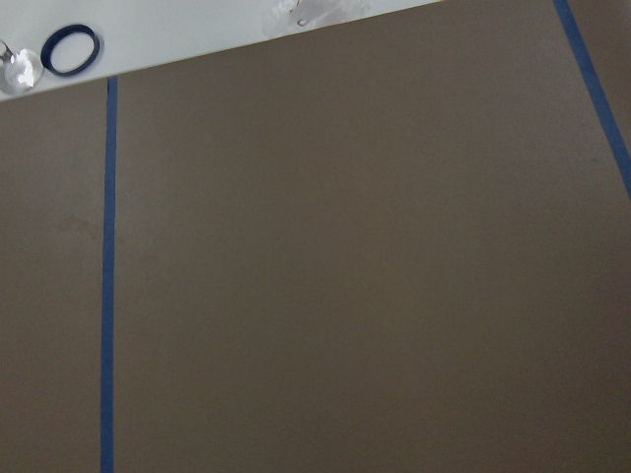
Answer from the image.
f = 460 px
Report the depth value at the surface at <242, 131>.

Roughly 39.5 centimetres.

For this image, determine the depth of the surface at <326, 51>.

Looks like 40.5 centimetres.

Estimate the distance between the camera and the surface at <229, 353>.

It's roughly 33.6 centimetres from the lens.

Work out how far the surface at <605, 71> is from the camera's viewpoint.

It's about 34.9 centimetres away.

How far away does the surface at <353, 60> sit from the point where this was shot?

39.6 centimetres or so.

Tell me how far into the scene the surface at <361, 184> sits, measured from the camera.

35.8 centimetres from the camera.

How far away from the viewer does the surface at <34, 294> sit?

Somewhere near 38.4 centimetres.

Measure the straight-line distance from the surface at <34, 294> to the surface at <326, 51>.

Best guess: 32.6 centimetres.

